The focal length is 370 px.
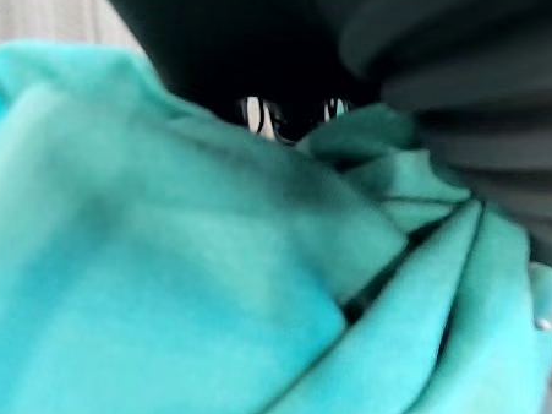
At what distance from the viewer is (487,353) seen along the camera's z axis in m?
0.076

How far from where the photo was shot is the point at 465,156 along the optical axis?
0.067 meters

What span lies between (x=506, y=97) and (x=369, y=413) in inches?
2.57

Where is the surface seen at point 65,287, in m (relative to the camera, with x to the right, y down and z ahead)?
(-0.041, 0.016, 0.080)

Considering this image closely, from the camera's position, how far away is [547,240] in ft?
0.255

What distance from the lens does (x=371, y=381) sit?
72 mm

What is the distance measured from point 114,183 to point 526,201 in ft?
0.281

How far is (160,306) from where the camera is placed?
7.8cm

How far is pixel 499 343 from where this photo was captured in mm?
76

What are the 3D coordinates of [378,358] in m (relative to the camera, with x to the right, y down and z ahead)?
(0.021, 0.031, 0.072)

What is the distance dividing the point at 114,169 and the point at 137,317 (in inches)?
1.22

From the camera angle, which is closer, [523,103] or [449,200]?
[523,103]

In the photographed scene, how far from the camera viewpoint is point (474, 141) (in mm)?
65

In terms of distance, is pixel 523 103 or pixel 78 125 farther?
pixel 78 125

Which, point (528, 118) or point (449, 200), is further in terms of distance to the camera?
point (449, 200)

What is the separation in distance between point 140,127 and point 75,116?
0.038 ft

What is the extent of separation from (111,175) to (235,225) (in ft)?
0.089

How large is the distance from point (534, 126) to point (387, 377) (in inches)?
2.15

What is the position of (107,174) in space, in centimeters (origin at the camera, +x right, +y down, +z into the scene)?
(-3.5, -0.6, 8.5)

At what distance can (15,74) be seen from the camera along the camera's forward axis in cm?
9.5

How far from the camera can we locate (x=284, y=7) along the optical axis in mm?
76
